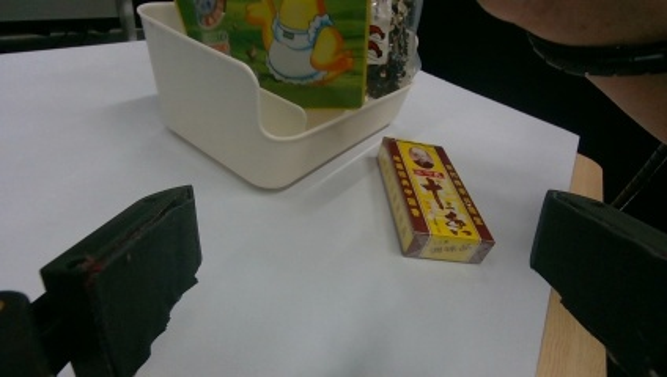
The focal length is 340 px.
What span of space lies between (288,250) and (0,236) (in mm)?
151

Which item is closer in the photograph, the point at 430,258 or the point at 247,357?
the point at 247,357

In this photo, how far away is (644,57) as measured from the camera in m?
0.19

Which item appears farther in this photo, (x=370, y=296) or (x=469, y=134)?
(x=469, y=134)

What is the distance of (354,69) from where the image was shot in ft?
0.82

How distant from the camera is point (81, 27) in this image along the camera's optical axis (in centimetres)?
174.5

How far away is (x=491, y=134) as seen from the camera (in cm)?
42.9

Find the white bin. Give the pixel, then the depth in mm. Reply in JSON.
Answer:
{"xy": [236, 118], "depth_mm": 214}

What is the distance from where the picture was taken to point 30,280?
0.535 ft

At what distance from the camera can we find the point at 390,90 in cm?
34.4

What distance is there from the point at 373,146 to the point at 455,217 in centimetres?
12.5

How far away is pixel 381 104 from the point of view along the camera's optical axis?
310mm

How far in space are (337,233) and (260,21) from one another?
156 millimetres

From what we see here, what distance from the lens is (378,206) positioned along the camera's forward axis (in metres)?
0.27

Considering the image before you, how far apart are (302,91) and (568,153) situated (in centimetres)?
37.6

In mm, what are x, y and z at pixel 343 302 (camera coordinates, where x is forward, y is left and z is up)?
(192, -6, -64)

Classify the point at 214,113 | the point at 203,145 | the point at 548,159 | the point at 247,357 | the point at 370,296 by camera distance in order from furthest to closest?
the point at 548,159, the point at 203,145, the point at 214,113, the point at 370,296, the point at 247,357

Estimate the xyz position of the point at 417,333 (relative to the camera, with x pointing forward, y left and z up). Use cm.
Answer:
(18.6, -4.6, -7.9)
